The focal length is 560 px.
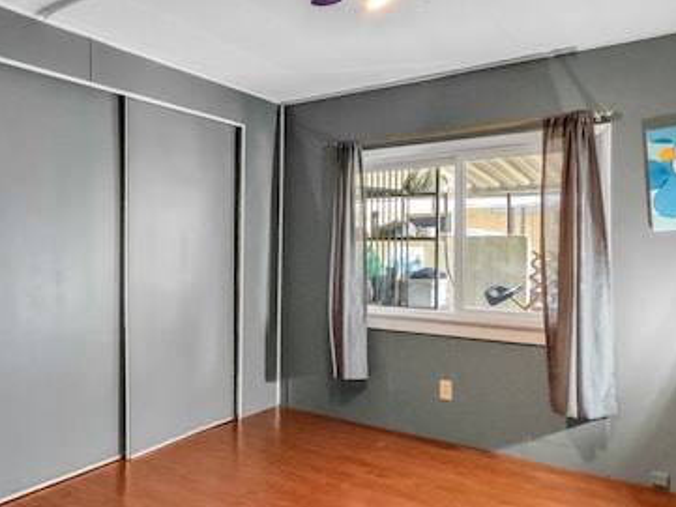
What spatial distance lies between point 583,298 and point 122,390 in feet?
8.56

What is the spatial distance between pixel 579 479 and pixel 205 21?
3.11 metres

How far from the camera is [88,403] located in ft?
9.61

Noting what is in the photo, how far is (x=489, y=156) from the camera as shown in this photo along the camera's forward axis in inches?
144

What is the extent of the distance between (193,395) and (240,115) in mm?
2001

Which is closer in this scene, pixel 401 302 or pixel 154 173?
pixel 154 173

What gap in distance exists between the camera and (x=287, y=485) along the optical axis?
2917mm

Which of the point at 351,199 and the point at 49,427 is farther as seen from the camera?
the point at 351,199

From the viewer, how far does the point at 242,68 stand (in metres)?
3.48

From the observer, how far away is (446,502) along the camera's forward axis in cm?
283

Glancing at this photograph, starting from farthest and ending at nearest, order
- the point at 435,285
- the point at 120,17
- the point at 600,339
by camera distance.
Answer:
the point at 435,285, the point at 600,339, the point at 120,17

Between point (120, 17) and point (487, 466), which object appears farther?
point (487, 466)

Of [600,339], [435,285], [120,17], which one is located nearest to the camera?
[120,17]

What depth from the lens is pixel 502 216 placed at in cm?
364

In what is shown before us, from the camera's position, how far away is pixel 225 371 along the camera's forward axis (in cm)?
391

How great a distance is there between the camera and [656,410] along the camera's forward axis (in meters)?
3.14

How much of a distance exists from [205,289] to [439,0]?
7.34 ft

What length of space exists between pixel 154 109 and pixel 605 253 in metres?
2.67

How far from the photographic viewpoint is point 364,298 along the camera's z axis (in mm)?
3907

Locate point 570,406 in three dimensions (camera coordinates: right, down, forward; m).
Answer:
(1.21, 0.82, 3.15)

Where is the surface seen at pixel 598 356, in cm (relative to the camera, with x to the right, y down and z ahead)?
(135, 55, 315)

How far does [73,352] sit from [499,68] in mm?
2969

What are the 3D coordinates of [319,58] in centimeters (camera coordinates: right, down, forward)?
(-13, -115, 333)
